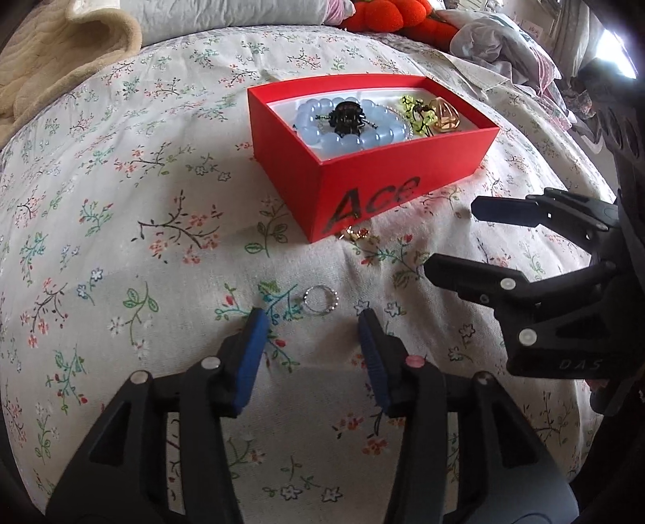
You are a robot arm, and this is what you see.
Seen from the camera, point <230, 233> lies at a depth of 136 mm.
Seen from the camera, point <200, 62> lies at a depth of 260 mm.
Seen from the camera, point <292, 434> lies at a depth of 87 mm.
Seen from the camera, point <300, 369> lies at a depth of 105 mm.
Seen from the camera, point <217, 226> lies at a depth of 137 mm.
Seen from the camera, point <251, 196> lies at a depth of 153 mm.
